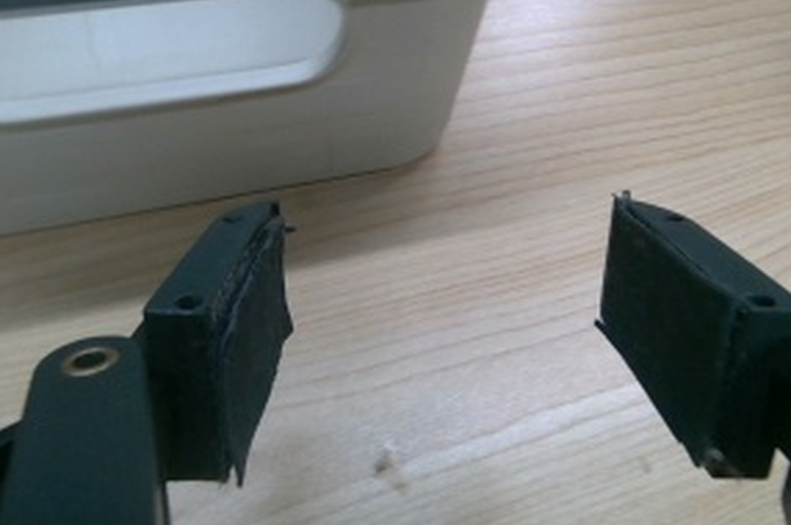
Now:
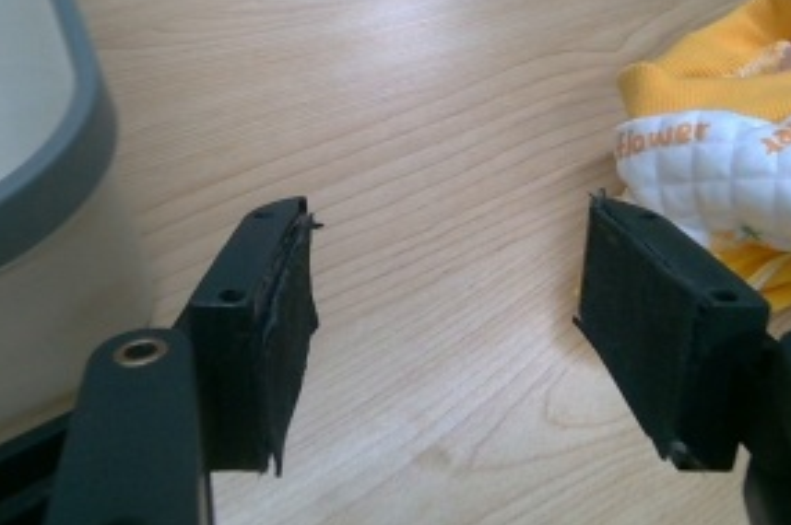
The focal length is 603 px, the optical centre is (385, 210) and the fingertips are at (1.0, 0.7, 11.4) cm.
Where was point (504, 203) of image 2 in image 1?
[766, 104]
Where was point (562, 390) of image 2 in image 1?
out of view
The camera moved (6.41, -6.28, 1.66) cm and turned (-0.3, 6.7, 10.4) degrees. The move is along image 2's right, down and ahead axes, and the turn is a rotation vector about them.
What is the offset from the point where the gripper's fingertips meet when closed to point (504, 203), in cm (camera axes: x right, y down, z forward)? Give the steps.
Match in image 1: (766, 104)
Lens distortion: small
Corrected for the turn = (766, 104) rotated by (0.3, -6.7, -10.4) degrees = (651, 50)
Shift in y = 50 - 203 = -153 px
Pixels from centre = 50 - 210 = -160 px
Depth = (focal length × move down - pixels from centre × move ahead) / shift = (603 × (-6.28) - (-160) × 1.66) / (-153) = (-3786.84 - (-265.6)) / (-153) = -3521.24 / (-153) = 23.0 cm
Right of the camera = (x - centre x) × depth / focal length = (504 - 385) × 23.0 / 603 = 4.5 cm
Down from the camera = (y - centre y) × depth / focal length = (203 - 210) × 23.0 / 603 = -0.3 cm
Offset = (right, down, depth) - fingertips = (4.5, -0.3, 23.0) - (1.0, 0.7, 11.4) = (3.5, -1.0, 11.6) cm
Between the fingers? no
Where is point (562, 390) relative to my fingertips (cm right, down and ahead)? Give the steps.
Match in image 1: out of view, so can't triangulate
Depth by eye ≈ 18.5 cm
Right of the camera = (x - centre x) × depth / focal length = (562 - 385) × 18.5 / 603 = 5.4 cm
Down from the camera = (y - centre y) × depth / focal length = (390 - 210) × 18.5 / 603 = 5.5 cm
Offset = (right, down, depth) - fingertips = (5.4, 5.5, 18.5) - (1.0, 0.7, 11.4) = (4.4, 4.8, 7.1) cm
Between the fingers? no
